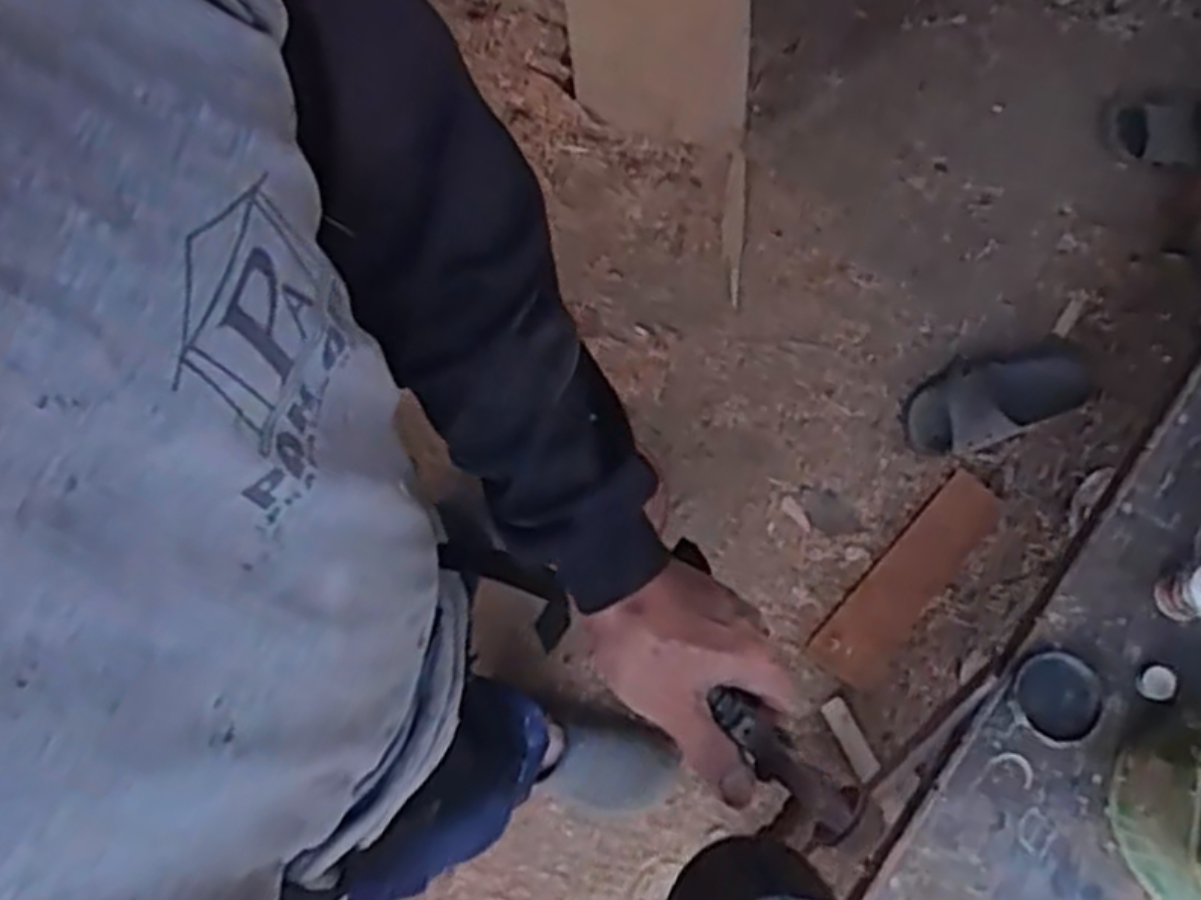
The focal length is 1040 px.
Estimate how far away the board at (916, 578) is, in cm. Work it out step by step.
Edges: (987, 486), (829, 676)
Actual size ~ 33.3 cm
Size in the image = sqrt((987 - 829)**2 + (676 - 486)**2) = 247 px
Distance = focal length * actual size / size in the image = 1040 * 33.3 / 247 = 140.2 cm
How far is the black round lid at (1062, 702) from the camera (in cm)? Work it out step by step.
Edges: (1057, 648), (1057, 745)
Actual size ~ 8.5 cm
Size in the image = 745 - 648 = 97 px
Distance = focal length * actual size / size in the image = 1040 * 8.5 / 97 = 91.1 cm
